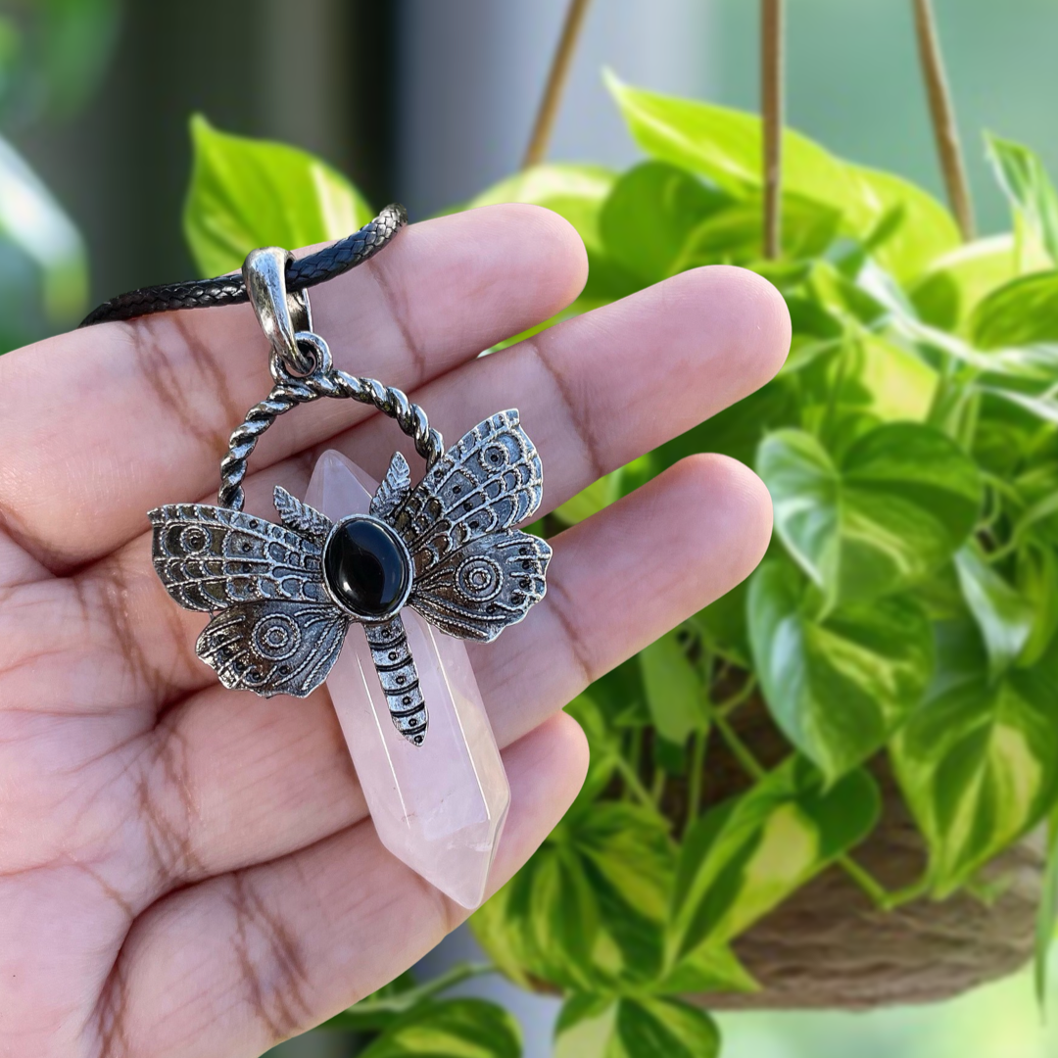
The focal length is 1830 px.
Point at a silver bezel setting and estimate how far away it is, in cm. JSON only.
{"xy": [404, 556], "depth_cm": 22.4}
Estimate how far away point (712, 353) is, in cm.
22.6
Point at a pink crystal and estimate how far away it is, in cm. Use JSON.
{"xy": [454, 752], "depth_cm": 22.6}
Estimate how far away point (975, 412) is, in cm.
25.9
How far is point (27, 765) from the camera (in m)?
0.225
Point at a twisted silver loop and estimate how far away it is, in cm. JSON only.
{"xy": [314, 392], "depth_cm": 22.4}
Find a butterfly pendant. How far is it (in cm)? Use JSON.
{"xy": [361, 569], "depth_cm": 22.2}
